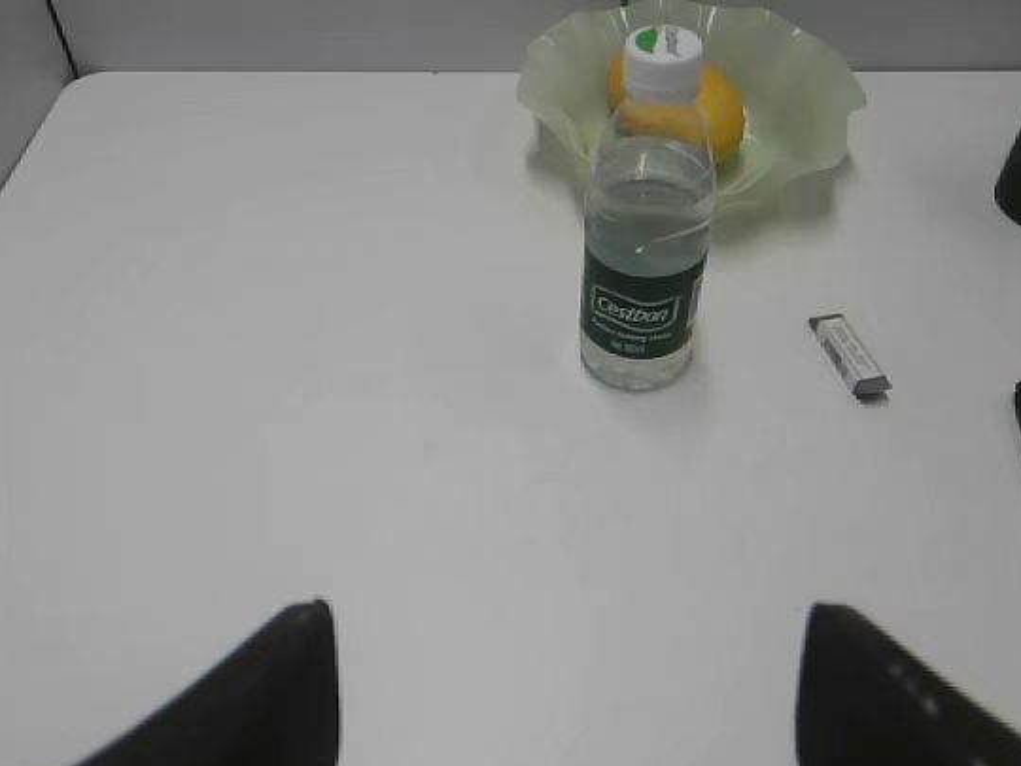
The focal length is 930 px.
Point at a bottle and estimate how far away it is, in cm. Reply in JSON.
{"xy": [651, 190], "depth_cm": 39.7}
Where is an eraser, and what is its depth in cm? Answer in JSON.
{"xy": [840, 341], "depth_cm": 49.1}
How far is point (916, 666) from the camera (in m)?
0.10
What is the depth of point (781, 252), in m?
0.55
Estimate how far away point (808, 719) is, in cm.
11.5
